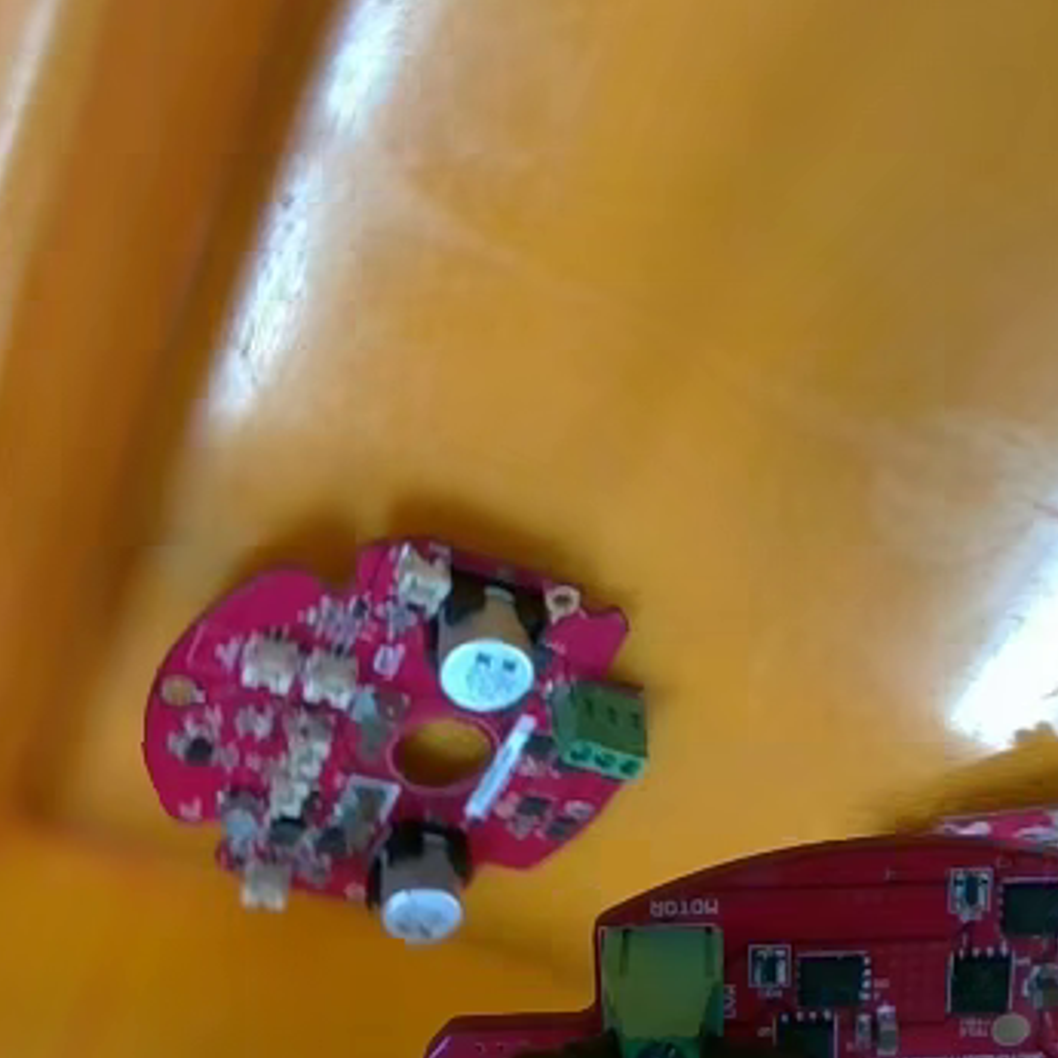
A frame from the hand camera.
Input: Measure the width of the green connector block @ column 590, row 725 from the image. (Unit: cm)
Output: around 1.7 cm
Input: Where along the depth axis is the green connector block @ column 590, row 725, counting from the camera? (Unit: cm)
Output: around 22.0 cm
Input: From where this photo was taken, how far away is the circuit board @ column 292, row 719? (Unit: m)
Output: around 0.217 m
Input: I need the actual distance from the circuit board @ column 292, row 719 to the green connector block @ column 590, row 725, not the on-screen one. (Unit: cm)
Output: around 5.4 cm
